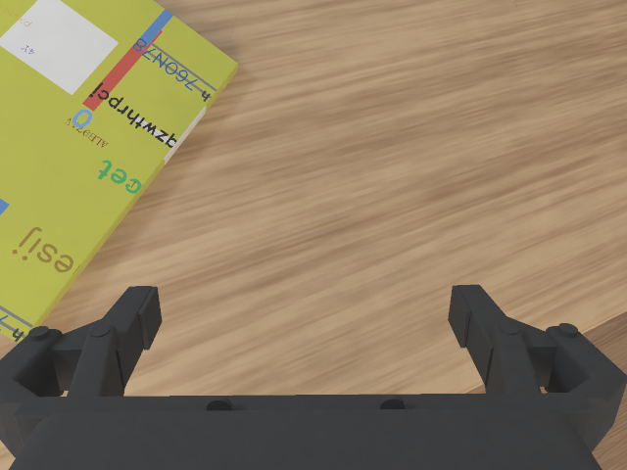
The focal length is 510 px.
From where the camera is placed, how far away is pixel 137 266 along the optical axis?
307 millimetres

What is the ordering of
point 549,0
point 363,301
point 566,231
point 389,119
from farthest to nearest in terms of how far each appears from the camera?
1. point 549,0
2. point 566,231
3. point 389,119
4. point 363,301

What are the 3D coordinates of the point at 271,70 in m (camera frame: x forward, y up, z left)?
(0.353, 0.114, 0.029)

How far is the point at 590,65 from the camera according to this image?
0.442m

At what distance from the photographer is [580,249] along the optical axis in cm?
40.8

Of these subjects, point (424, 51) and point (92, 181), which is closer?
point (92, 181)

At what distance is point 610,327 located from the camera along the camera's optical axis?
1.176 m

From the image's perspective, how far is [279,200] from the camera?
340mm

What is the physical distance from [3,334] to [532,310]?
0.350 metres

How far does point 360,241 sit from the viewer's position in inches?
13.87

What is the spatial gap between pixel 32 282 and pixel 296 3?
0.836ft

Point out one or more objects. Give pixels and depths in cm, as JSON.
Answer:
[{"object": "book", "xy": [86, 132], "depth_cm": 29.8}]

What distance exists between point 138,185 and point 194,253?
0.053 m

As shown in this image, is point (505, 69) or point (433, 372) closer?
point (433, 372)

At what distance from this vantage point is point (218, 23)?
34.7 centimetres

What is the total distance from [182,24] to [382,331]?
24.0 centimetres

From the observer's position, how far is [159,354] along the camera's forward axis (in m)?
0.303

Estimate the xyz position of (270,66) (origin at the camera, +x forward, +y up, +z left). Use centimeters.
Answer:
(35.3, 11.7, 3.0)
